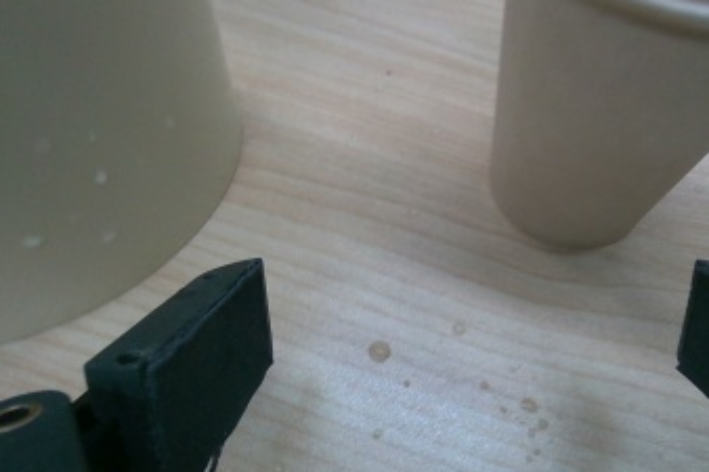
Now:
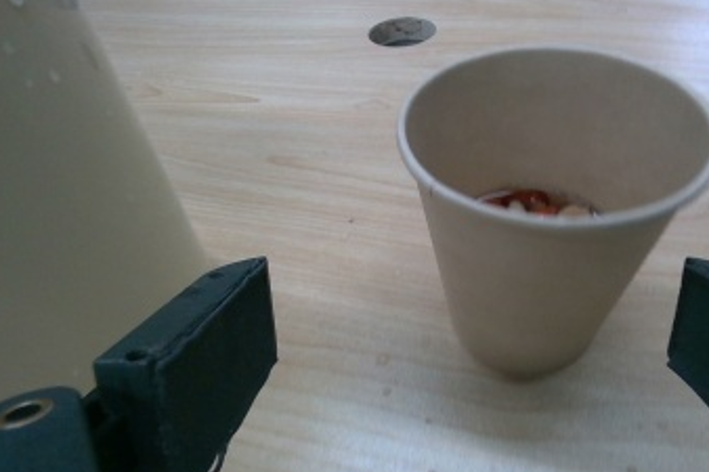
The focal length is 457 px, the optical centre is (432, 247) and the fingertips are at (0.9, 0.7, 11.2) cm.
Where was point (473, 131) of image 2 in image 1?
out of view
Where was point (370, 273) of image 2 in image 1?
[406, 127]
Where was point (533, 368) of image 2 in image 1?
[575, 239]
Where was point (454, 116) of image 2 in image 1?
out of view
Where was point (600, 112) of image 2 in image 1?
out of view
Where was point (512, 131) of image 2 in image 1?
out of view
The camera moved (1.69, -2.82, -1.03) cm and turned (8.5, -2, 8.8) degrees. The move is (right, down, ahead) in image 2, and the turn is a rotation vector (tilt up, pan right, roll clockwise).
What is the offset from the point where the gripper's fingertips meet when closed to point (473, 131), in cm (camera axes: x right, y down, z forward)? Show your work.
In image 1: out of view, so can't triangulate
Depth by eye: about 15.1 cm
Right of the camera = (x - centre x) * depth / focal length = (473 - 432) * 15.1 / 457 = 1.4 cm
Down from the camera = (y - centre y) * depth / focal length = (131 - 247) * 15.1 / 457 = -3.8 cm
Offset = (right, down, depth) - fingertips = (1.4, -3.8, 15.1) - (0.9, 0.7, 11.2) = (0.5, -4.5, 3.9) cm
Would closing now pinch that exact spot? no
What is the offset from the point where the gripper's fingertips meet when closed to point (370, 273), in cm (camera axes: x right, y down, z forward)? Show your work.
In image 1: (406, 127)
Lens distortion: small
With the camera's turn undone = (406, 127) rotated by (-8.5, 2, -8.8) degrees = (410, 201)
Disparity in y = 201 - 273 = -72 px
Pixels from centre = 201 - 247 = -46 px
Depth = (focal length * move down - pixels from centre * move ahead) / disparity = (457 * (-2.82) - (-46) * (-1.03)) / (-72) = (-1288.74 - 47.38) / (-72) = -1336.12 / (-72) = 18.6 cm
Right of the camera = (x - centre x) * depth / focal length = (370 - 432) * 18.6 / 457 = -2.5 cm
Down from the camera = (y - centre y) * depth / focal length = (273 - 247) * 18.6 / 457 = 1.1 cm
Offset = (right, down, depth) - fingertips = (-2.5, 1.1, 18.6) - (0.9, 0.7, 11.2) = (-3.4, 0.4, 7.4) cm
Would closing now pinch that exact spot? no
